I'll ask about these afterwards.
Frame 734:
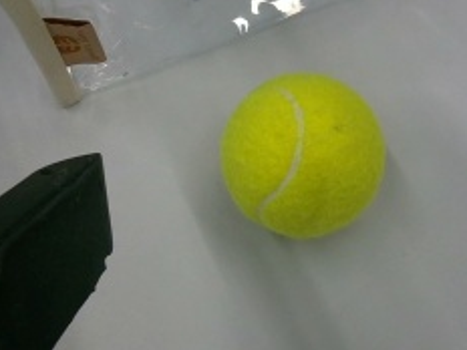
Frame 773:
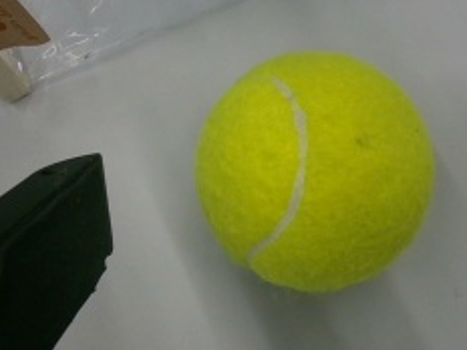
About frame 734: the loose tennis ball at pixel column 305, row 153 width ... 6.2 cm
